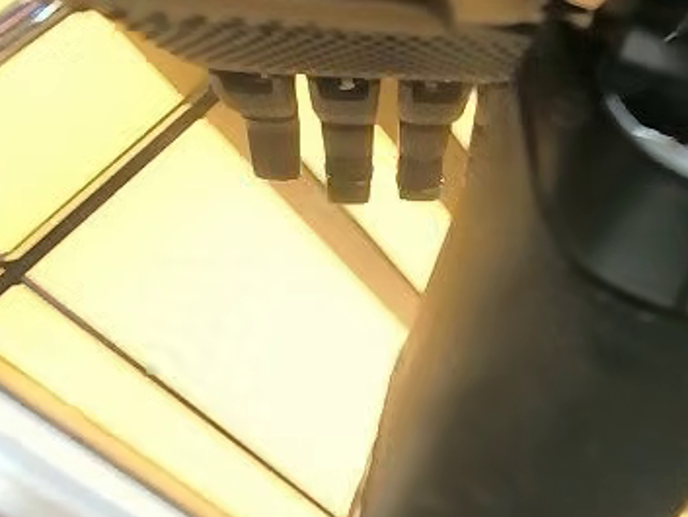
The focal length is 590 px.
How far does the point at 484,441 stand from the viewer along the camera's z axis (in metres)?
0.07

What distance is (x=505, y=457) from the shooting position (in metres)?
0.07

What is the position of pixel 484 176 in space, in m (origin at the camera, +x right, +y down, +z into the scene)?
(0.015, -0.008, 0.060)

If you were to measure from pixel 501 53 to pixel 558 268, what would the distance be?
0.081ft

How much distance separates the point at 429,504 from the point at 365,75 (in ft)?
0.18

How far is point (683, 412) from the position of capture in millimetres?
57

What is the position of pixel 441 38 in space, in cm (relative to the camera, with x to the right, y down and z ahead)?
(1.0, -2.3, 6.0)

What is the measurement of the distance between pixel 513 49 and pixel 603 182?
0.02 metres

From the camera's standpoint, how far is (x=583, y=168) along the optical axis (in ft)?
0.16

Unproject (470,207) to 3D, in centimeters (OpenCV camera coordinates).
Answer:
(1.4, -0.5, 6.3)

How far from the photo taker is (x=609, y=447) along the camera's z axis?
6.1 centimetres

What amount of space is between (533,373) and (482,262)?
0.042 feet

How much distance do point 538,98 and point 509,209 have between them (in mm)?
11

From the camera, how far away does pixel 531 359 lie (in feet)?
0.19

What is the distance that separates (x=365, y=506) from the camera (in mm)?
86

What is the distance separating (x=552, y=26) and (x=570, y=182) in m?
0.01

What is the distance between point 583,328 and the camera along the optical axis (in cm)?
5.5

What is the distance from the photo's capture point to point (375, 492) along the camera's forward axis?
0.08 meters
